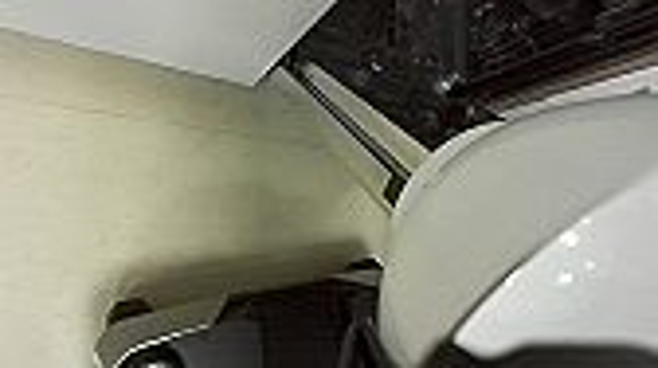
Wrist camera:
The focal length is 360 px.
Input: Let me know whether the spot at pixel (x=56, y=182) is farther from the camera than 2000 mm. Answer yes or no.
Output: no
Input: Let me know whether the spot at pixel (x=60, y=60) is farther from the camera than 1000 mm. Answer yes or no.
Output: no
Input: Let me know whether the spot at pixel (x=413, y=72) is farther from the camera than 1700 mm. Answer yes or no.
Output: no
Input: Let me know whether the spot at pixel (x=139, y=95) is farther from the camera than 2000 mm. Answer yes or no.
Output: no
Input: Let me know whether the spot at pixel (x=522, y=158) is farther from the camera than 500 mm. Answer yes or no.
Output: no
